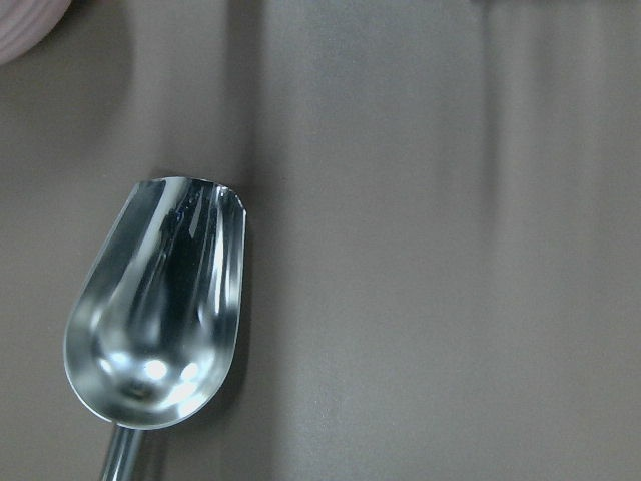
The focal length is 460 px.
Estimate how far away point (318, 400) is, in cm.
30.1
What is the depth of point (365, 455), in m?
0.301
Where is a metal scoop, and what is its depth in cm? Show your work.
Location: (155, 312)
Edge pixels: (68, 324), (237, 335)
Size in pixels = sqrt((237 - 68)^2 + (335 - 324)^2) = 169 px
Physical size: about 9.6 cm
Distance = focal length * physical size / size in pixels = 460 * 9.6 / 169 = 26.1 cm
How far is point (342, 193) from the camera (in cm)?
29.6
